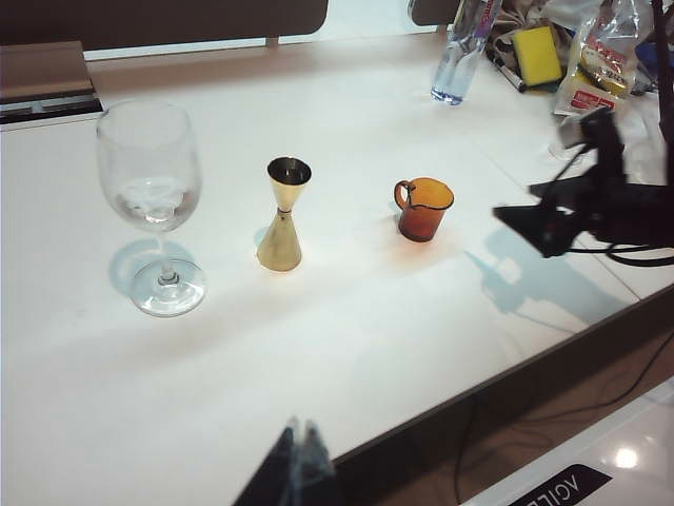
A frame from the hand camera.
The span of the amber cup from edge to edge is 6 cm.
The scene depth at the amber cup is 58 cm.
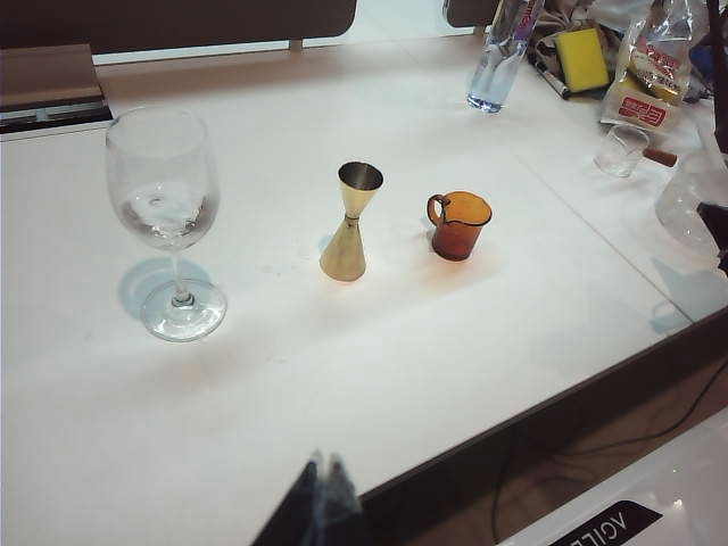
The scene depth at the amber cup is 57 cm.
